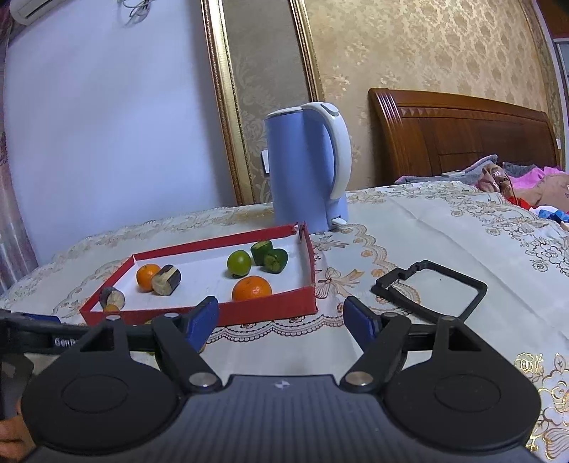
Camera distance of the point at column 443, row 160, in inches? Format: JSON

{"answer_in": 40.1}

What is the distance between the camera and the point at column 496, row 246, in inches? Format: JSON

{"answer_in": 11.9}

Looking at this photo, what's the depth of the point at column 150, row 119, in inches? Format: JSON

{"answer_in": 37.5}

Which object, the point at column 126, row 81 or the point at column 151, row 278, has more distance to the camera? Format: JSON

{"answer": "point at column 126, row 81"}

